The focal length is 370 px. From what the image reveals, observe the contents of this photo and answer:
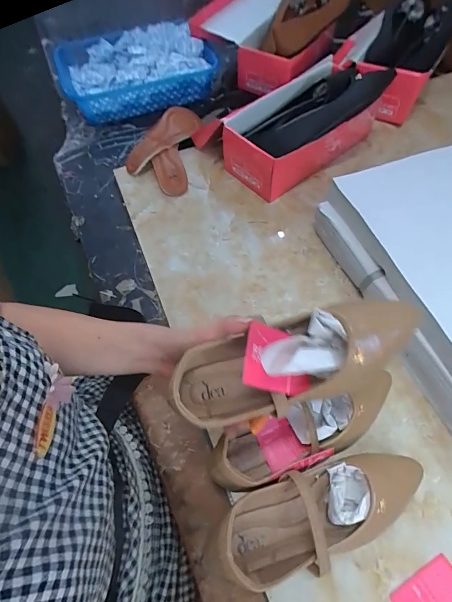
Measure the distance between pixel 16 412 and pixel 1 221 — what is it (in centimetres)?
150.4

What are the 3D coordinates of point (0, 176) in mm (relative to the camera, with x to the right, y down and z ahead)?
(-942, -522, 1545)

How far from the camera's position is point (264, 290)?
56.1 cm

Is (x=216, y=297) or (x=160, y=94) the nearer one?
(x=216, y=297)

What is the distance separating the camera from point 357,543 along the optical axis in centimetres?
39.1

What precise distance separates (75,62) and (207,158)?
16.47 inches

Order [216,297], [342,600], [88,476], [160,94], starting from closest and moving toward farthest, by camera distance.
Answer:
1. [88,476]
2. [342,600]
3. [216,297]
4. [160,94]

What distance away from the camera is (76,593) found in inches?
9.95

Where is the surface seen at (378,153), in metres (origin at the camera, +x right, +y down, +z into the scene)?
(0.301, -0.292, 0.730)

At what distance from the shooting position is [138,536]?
0.398 metres

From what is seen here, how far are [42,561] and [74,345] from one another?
212 millimetres

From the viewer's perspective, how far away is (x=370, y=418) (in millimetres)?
440

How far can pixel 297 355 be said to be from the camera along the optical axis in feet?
1.024

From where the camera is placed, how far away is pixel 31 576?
22.3 centimetres

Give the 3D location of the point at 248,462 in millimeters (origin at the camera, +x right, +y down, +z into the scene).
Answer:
(26, 186, 425)

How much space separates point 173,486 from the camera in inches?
17.30

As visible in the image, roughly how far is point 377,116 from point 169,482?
73.9 cm

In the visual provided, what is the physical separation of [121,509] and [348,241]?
0.449m

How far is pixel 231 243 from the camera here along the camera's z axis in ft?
1.970

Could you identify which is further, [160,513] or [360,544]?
[160,513]

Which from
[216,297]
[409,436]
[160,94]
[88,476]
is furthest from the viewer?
[160,94]

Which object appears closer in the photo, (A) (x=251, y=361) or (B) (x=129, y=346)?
(A) (x=251, y=361)

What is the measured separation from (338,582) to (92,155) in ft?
2.585
